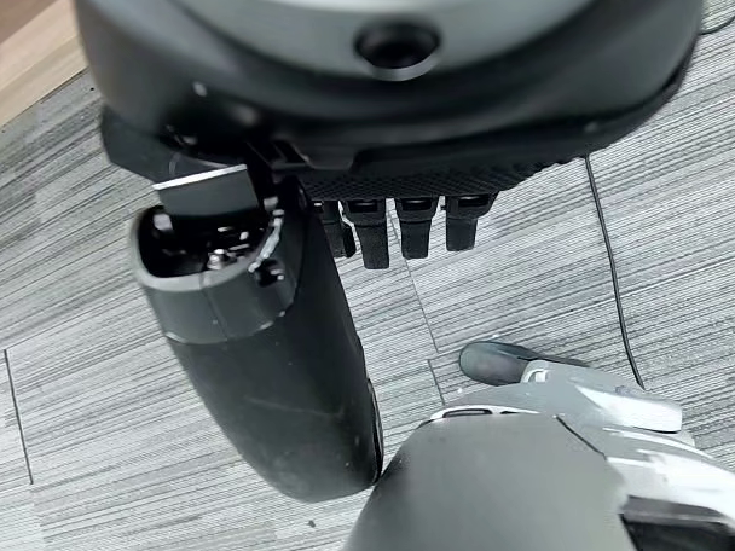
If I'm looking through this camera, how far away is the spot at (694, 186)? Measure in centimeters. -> 51.9 centimeters
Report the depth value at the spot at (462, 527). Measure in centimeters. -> 8.2 centimeters
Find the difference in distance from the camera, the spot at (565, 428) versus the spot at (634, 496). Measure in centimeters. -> 3.8 centimeters
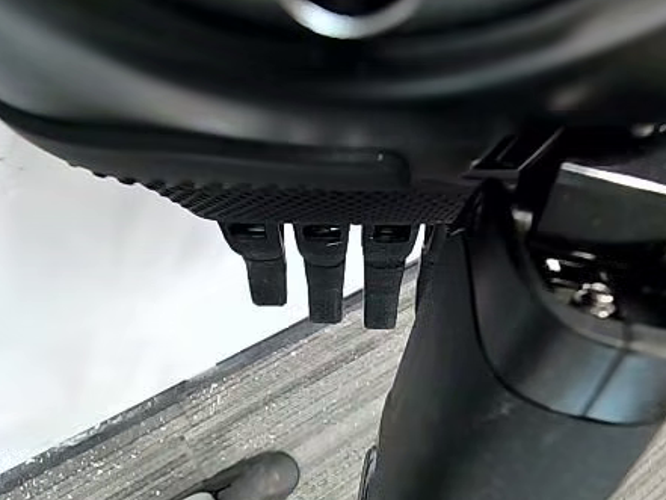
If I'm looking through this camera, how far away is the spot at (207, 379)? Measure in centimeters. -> 58.5 centimeters
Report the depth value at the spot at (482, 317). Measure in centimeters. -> 6.7 centimeters
